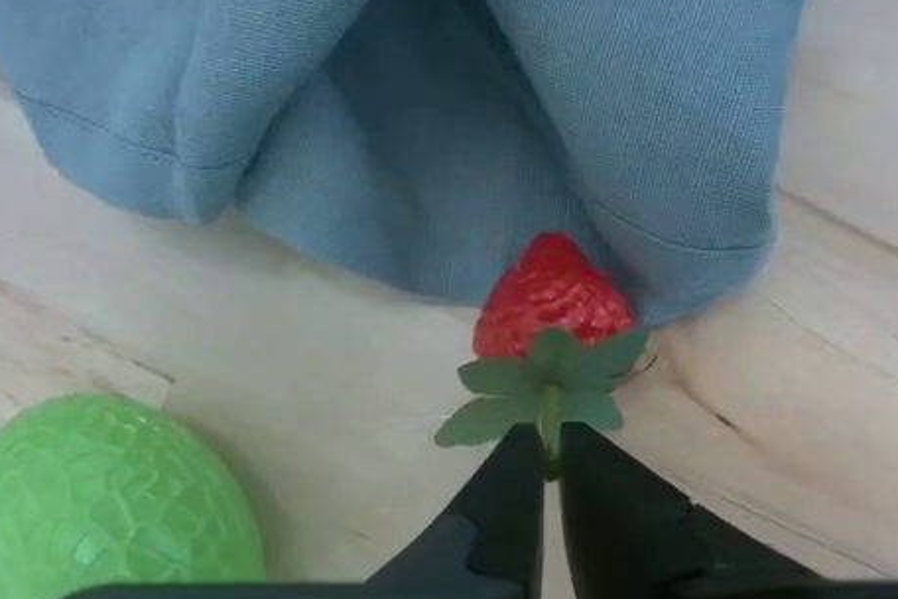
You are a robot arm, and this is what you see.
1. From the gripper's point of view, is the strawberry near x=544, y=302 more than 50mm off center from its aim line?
No.
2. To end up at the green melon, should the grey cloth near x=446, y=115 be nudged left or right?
Left.
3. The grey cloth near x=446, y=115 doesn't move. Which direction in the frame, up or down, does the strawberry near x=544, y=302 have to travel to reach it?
Up.
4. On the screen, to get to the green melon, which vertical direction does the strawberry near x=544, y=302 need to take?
Down.
